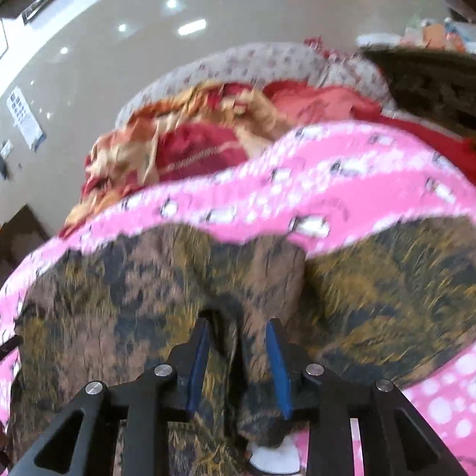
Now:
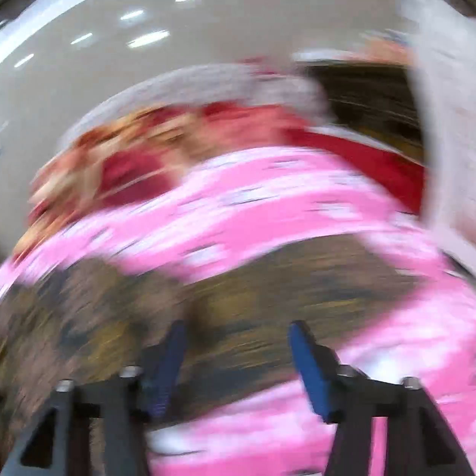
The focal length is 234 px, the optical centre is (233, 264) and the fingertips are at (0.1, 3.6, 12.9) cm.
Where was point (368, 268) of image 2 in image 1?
out of view
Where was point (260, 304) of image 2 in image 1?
[387, 286]
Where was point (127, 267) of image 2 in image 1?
[223, 234]
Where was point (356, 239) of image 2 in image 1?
[469, 222]
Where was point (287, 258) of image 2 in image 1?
[408, 235]
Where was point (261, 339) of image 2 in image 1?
[397, 327]
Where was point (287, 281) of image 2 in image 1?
[412, 261]
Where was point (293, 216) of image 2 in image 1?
[395, 193]
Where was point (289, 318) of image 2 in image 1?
[422, 303]
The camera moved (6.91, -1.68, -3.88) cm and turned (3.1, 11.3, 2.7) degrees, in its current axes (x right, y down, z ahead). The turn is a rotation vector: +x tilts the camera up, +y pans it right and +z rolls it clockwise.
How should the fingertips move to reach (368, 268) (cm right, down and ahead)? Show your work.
Same point in image 1: out of view, so can't triangulate
Depth by eye: about 20.7 cm
Right of the camera: about 13.5 cm
Down from the camera: about 0.4 cm
From the fingertips = (right, down, depth) - fingertips = (13.5, 0.4, 20.7) - (0.1, 3.6, 12.9) = (13.4, -3.2, 7.8) cm
Between the fingers? no
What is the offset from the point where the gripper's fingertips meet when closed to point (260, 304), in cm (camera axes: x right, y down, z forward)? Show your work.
Same point in image 1: (387, 286)
Lens distortion: too large to triangulate
Depth by eye: about 22.2 cm
Right of the camera = (x - centre x) * depth / focal length = (260 - 233) * 22.2 / 234 = 2.6 cm
Down from the camera = (y - centre y) * depth / focal length = (304 - 264) * 22.2 / 234 = 3.8 cm
From the fingertips = (right, down, depth) - fingertips = (2.6, 3.8, 22.2) - (0.1, 3.6, 12.9) = (2.5, 0.2, 9.3) cm
Between the fingers? no
